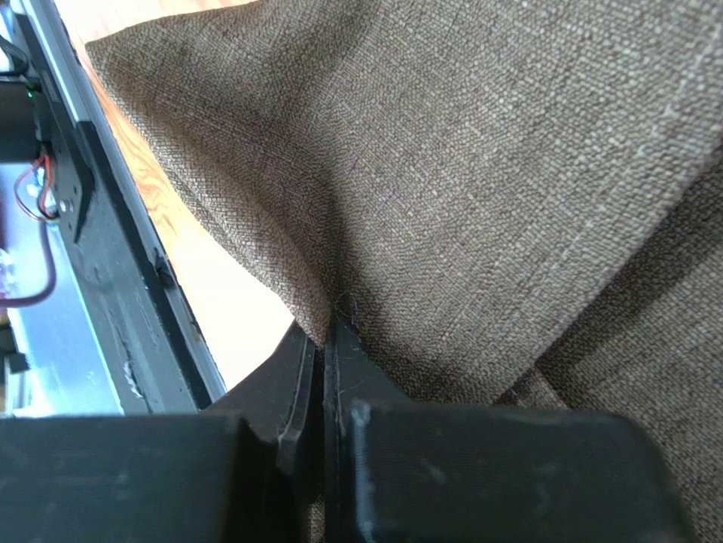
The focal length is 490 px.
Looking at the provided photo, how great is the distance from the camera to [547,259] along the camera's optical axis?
0.099m

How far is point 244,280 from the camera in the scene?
0.204 metres

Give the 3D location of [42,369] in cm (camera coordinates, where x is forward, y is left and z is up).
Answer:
(61.4, 42.9, -13.2)

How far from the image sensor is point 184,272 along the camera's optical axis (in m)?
0.246

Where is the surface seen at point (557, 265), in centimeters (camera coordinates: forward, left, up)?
(9.8, -3.8, 0.1)

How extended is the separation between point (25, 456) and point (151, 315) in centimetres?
28.2

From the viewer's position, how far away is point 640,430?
0.036 metres

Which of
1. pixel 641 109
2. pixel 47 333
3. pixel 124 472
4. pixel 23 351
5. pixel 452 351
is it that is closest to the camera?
pixel 124 472

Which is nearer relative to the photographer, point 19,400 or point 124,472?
point 124,472

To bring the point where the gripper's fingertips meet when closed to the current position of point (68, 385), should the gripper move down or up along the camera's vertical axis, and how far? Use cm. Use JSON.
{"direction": "down", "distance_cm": 10.9}

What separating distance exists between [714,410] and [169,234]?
0.773ft

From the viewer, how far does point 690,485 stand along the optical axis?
95 mm

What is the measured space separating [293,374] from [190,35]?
0.111 metres

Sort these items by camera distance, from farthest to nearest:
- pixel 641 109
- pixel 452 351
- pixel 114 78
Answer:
1. pixel 114 78
2. pixel 452 351
3. pixel 641 109

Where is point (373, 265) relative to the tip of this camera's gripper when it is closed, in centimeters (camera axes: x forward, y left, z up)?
(-1.6, -1.7, 1.8)

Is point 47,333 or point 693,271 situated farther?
point 47,333

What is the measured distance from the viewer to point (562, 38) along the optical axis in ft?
0.302

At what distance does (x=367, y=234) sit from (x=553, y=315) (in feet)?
0.178

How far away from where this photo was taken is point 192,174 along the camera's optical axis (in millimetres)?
133

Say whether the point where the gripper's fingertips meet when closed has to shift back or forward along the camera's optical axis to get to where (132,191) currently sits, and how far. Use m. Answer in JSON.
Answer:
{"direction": "forward", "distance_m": 0.154}

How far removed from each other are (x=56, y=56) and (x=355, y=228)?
34.2 centimetres

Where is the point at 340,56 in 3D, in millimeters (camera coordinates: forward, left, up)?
(133, 6, 59)

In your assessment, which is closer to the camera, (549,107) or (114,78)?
(549,107)

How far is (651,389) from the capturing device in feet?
0.317

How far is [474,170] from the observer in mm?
110

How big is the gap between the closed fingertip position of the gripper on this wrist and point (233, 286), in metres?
0.076
